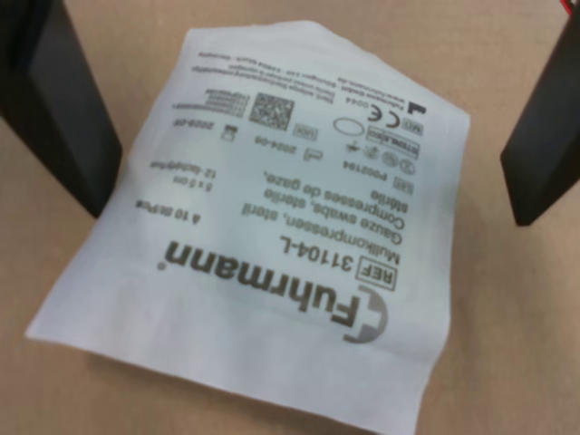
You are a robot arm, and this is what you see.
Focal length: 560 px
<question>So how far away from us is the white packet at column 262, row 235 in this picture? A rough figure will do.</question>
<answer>11 cm.</answer>
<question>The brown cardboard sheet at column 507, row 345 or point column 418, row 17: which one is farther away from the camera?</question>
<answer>Point column 418, row 17.</answer>
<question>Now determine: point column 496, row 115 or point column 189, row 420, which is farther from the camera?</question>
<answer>Point column 496, row 115.</answer>
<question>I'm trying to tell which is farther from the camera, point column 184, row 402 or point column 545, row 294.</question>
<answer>Point column 545, row 294.</answer>
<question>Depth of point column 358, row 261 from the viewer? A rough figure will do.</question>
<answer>11 cm.</answer>
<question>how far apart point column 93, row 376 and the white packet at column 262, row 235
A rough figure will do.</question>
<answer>5 cm.</answer>
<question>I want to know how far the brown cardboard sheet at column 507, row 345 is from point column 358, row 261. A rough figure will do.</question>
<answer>5 cm.</answer>
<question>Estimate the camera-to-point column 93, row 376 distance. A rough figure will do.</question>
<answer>11 cm.</answer>
